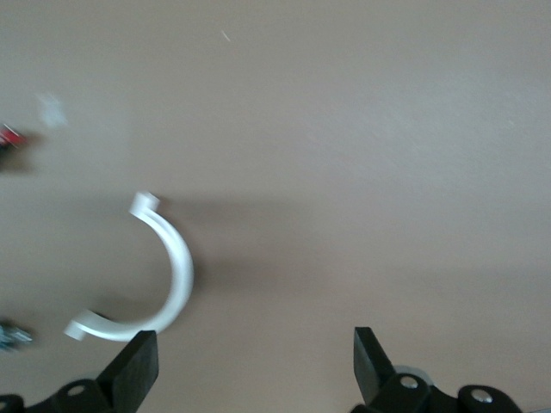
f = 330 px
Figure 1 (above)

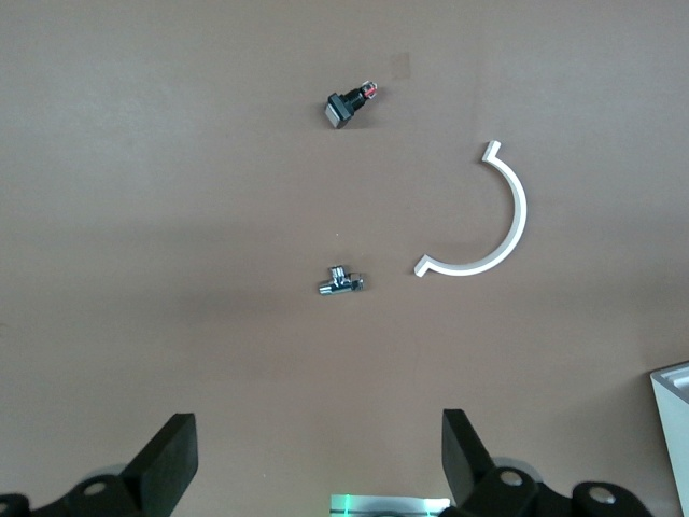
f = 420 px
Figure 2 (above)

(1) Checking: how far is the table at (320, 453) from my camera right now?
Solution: 65.9 cm
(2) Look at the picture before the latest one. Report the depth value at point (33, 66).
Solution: 37.8 cm
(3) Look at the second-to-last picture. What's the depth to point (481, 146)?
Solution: 37.0 cm
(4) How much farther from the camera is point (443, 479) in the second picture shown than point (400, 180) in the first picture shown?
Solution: 28.0 cm
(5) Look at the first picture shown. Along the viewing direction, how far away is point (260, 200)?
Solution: 38.9 cm
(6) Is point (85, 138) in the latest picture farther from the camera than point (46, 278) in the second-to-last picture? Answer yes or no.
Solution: yes
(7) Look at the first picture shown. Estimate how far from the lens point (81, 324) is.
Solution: 41.4 cm
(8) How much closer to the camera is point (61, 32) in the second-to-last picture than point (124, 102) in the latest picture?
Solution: 16.2 cm
